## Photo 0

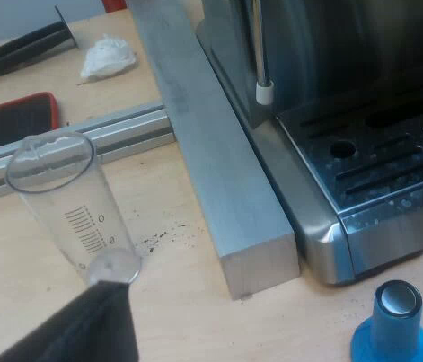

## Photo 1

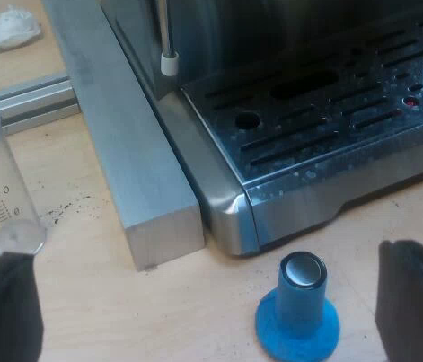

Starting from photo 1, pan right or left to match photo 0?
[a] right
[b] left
b
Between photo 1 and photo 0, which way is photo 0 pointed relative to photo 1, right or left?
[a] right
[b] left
b
